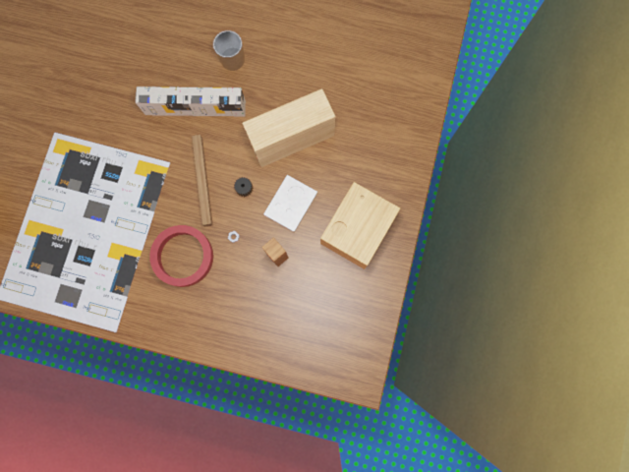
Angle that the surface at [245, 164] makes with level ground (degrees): 0
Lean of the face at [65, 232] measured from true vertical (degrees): 90
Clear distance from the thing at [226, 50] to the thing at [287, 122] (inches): 5.0
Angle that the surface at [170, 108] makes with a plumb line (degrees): 0
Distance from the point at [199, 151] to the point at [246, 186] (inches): 4.0
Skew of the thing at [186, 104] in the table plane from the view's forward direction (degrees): 84
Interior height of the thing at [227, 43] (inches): 2.1
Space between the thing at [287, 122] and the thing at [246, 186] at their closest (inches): 1.2
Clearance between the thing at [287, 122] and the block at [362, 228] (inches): 4.0
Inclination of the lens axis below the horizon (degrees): 81
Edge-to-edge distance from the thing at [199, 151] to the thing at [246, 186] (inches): 1.8
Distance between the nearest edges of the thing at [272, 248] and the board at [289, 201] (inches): 1.2
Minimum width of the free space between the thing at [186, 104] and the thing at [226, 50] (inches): 2.1
